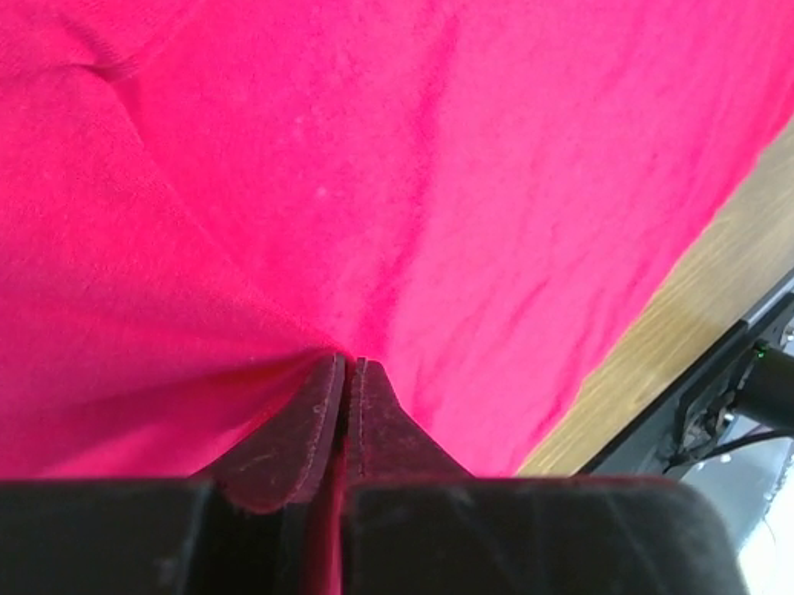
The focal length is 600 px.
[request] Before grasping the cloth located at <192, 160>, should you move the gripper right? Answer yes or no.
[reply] no
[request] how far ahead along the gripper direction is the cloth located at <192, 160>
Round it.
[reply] It's 1 in.
